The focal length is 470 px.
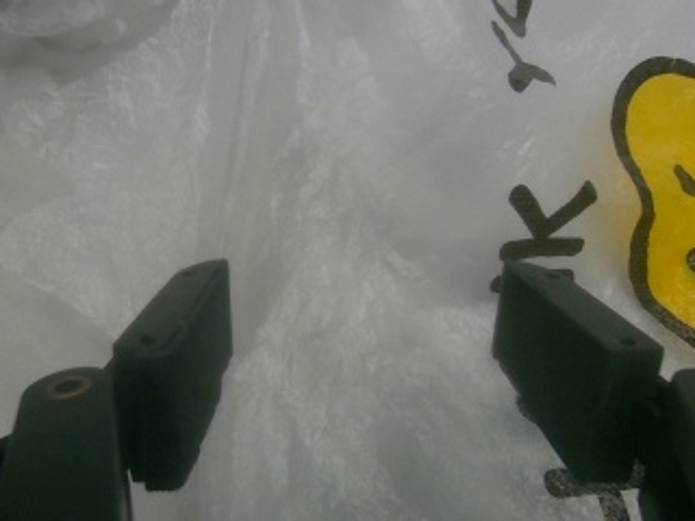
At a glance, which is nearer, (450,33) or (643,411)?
(643,411)

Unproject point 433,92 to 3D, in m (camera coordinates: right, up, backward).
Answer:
(0.031, 0.062, -0.175)

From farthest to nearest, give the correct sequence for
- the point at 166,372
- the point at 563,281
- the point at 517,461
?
1. the point at 517,461
2. the point at 563,281
3. the point at 166,372

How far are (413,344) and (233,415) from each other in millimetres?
54

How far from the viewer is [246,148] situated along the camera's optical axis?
159mm

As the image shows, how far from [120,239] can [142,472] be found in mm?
97

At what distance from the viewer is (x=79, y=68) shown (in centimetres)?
16.6

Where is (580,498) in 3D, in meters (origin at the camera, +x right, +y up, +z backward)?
(0.060, -0.061, -0.123)

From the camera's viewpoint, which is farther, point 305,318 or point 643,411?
point 305,318

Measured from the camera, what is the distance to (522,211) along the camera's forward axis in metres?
0.158

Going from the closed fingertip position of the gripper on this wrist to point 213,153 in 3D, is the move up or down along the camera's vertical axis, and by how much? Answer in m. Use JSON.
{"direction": "up", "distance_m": 0.043}

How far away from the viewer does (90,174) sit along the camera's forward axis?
0.490 feet

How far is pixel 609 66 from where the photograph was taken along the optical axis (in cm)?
18.7

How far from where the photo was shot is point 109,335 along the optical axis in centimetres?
13.0

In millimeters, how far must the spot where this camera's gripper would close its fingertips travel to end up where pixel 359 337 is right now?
28

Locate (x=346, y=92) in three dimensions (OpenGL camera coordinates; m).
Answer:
(-0.001, 0.061, -0.172)

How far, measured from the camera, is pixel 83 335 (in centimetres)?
12.9

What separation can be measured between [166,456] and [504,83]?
0.563 ft

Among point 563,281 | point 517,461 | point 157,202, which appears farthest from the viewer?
point 157,202

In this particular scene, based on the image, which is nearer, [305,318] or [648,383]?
[648,383]

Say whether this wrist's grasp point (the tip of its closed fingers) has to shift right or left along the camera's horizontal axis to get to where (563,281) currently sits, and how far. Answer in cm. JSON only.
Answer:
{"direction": "right", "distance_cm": 3.7}

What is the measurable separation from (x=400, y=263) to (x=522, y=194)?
0.050m

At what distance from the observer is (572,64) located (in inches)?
7.36

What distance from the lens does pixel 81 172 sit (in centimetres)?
14.9

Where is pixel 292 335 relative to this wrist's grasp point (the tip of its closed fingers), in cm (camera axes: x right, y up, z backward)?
(-1.9, -1.5, -2.2)

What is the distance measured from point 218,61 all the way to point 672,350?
17.7 cm

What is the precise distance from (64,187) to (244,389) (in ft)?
0.289
